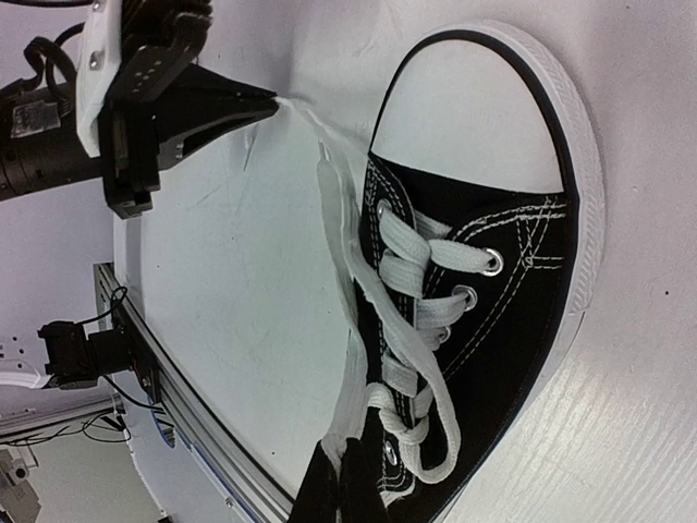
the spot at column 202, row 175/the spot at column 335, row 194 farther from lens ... The spot at column 202, row 175
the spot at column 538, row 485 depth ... 130mm
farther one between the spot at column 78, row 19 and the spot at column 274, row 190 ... The spot at column 78, row 19
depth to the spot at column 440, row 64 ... 102mm
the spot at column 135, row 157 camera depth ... 152mm
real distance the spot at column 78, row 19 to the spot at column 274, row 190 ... 510mm
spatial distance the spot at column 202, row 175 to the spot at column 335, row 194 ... 163mm
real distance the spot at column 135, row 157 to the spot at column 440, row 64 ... 136mm
